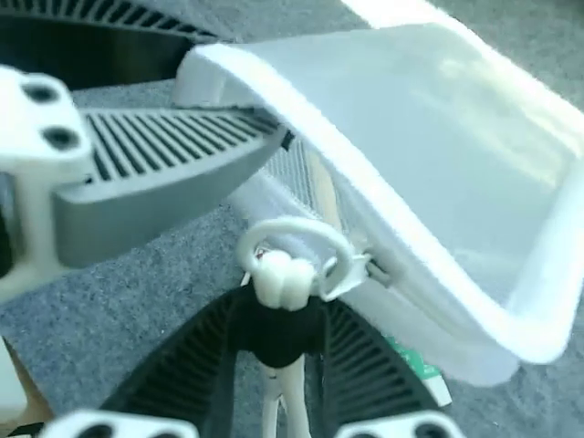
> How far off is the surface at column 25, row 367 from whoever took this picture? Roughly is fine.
approximately 200 millimeters
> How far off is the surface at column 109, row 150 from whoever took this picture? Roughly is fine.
approximately 75 millimeters
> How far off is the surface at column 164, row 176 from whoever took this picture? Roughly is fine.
approximately 76 millimeters
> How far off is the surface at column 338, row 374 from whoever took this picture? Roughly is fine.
approximately 90 millimeters
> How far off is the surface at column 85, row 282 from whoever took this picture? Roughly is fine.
approximately 218 millimeters
